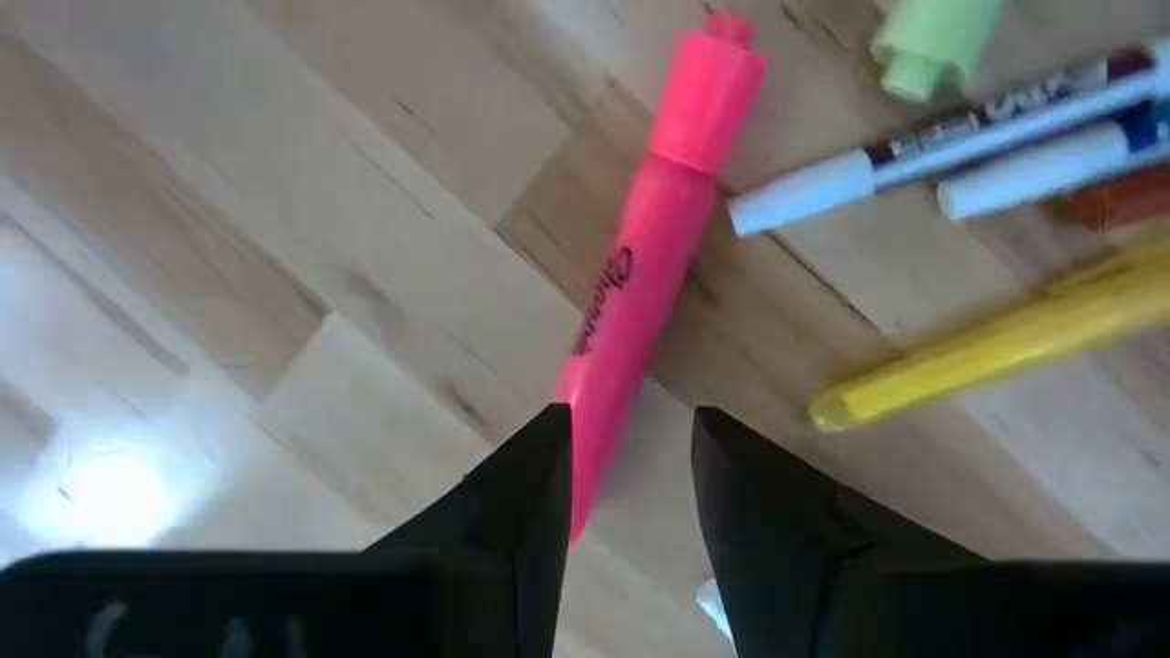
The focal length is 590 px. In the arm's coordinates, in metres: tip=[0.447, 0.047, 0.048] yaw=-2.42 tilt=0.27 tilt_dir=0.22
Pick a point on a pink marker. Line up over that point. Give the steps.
Pink marker: at (640, 275)
Spot straight below the gripper: (666, 384)
Offset right in the picture ≈ -0.004 m
Offset up in the picture ≈ 0.029 m
Picture right, in the arm's axes = (cos(yaw), sin(yaw)) = (cos(-2.42), sin(-2.42)) = (-0.751, -0.661)
Picture up, in the arm's axes = (-sin(yaw), cos(yaw)) = (0.661, -0.751)
Move = offset right · picture right + offset up · picture up = -0.004 · (-0.751, -0.661) + 0.029 · (0.661, -0.751) = (0.022, -0.019) m
Goal = tip + move = (0.447, 0.047) + (0.022, -0.019) = (0.469, 0.028) m
Length of the move = √(0.022² + (-0.019)²) = 0.029 m
Lined up already (within 0.02 m)? 0.029 ≥ 0.02, so no
